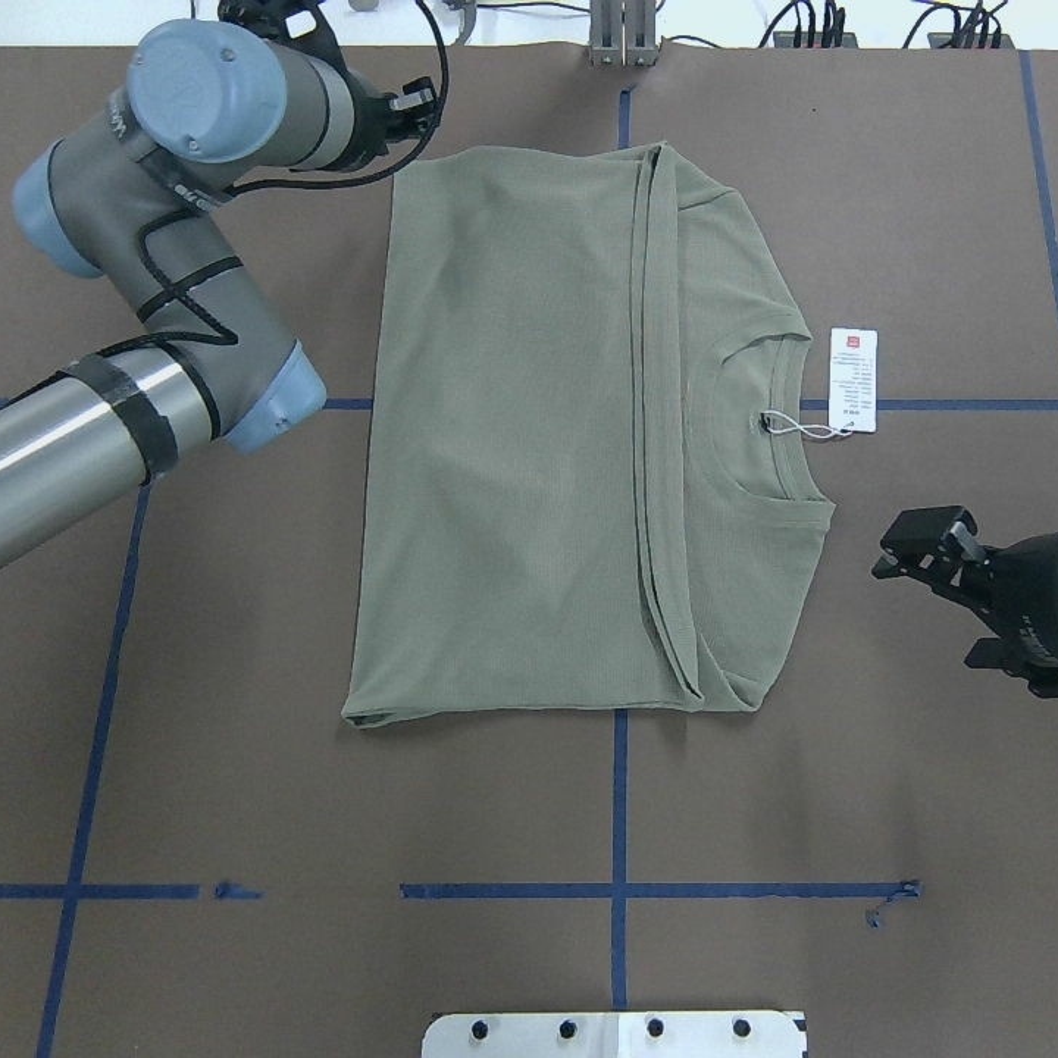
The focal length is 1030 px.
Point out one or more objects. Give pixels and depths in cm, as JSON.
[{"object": "white metal mounting plate", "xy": [700, 1033], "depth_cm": 70.8}, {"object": "aluminium frame post", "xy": [622, 33], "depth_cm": 99.1}]
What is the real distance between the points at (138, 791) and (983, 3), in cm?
116.4
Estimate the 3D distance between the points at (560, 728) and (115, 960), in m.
0.355
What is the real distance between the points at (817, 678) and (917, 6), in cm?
83.9
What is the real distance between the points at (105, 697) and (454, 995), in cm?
35.7
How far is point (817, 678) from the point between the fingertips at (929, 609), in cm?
14.9
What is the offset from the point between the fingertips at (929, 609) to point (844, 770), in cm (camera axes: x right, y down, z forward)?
-4.0, 13.1, 9.4
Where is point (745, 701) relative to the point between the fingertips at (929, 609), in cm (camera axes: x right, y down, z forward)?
-11.5, 8.0, 10.1
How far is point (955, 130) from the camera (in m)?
1.013
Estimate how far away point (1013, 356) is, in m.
0.923
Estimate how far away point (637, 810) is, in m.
0.778
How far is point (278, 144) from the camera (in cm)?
63.6
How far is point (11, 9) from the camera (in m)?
1.196
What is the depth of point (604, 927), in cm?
75.0
